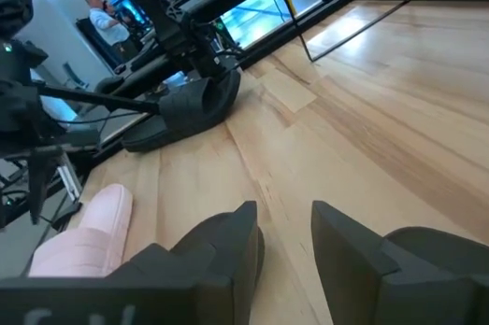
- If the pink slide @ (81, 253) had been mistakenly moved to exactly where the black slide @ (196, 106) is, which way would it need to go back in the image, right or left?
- Left
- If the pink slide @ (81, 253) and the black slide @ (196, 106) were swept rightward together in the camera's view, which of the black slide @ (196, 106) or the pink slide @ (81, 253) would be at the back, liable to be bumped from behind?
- The pink slide
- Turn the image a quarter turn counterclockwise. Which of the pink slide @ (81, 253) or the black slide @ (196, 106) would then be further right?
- The pink slide
